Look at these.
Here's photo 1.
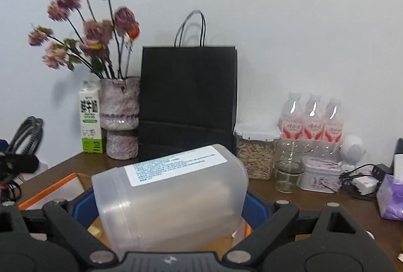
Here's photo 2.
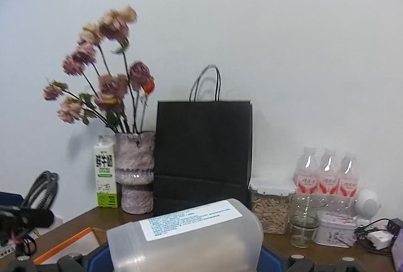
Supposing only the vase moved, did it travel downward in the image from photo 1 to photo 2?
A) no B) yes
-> B) yes
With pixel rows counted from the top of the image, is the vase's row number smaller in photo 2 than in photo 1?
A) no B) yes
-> A) no
